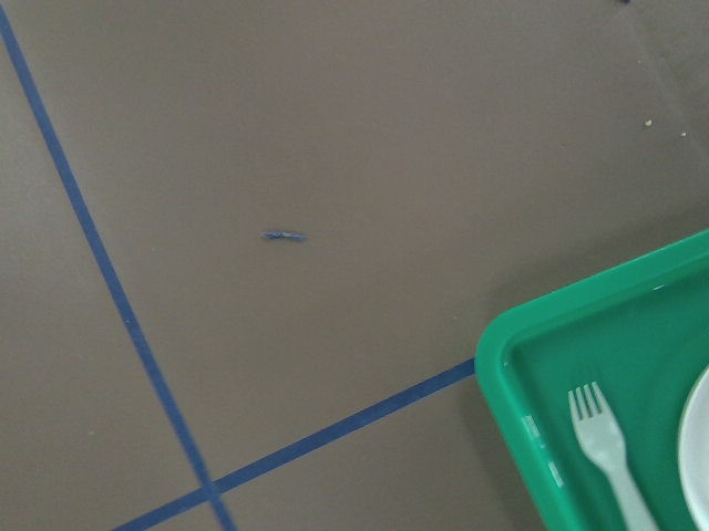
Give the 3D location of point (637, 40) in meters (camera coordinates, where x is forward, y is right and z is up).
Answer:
(0.337, 0.186, 0.150)

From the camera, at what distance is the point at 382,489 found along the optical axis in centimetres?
34.4

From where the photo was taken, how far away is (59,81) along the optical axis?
1.266 feet

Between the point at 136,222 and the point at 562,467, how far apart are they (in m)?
0.33

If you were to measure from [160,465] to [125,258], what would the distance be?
0.491 ft

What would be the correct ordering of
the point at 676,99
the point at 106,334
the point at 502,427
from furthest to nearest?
the point at 106,334 → the point at 676,99 → the point at 502,427

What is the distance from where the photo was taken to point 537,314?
302 millimetres

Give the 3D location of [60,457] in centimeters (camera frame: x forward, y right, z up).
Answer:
(37.2, -21.4, -13.8)

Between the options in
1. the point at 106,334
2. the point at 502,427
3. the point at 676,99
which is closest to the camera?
the point at 502,427

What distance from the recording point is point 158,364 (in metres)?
0.37

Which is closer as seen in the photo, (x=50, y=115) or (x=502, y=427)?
(x=502, y=427)

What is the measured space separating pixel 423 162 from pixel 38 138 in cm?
28.9

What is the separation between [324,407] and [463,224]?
156 mm

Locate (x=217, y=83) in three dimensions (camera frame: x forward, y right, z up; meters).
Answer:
(0.371, -0.099, 0.133)

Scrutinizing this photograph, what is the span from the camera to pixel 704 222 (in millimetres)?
327

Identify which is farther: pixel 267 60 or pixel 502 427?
pixel 267 60

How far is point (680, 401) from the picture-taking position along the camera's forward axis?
320mm

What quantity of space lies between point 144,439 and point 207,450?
47 mm

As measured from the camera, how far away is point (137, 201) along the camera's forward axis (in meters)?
0.37

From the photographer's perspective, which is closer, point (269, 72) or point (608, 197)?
point (608, 197)

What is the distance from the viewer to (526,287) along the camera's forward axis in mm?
338

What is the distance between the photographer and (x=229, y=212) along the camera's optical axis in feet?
1.20

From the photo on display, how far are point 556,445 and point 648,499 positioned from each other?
6.4cm
